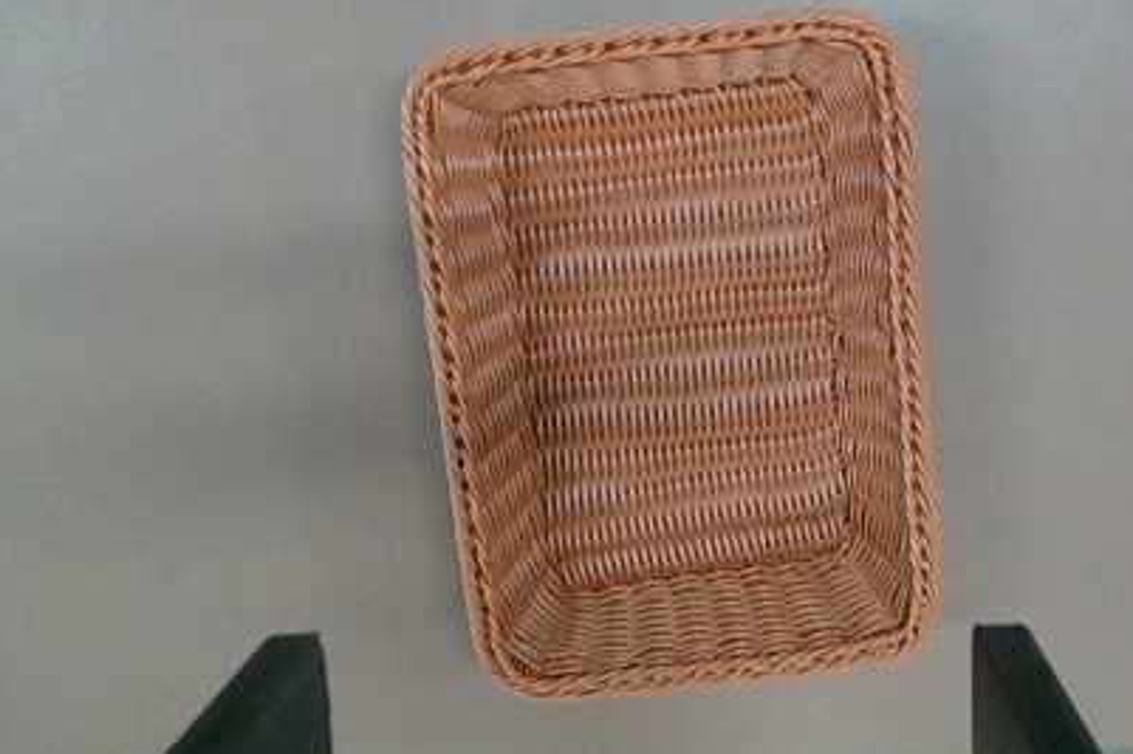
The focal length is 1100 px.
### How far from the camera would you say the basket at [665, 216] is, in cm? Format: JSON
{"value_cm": 59.3}

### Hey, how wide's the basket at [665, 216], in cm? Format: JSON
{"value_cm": 24.2}

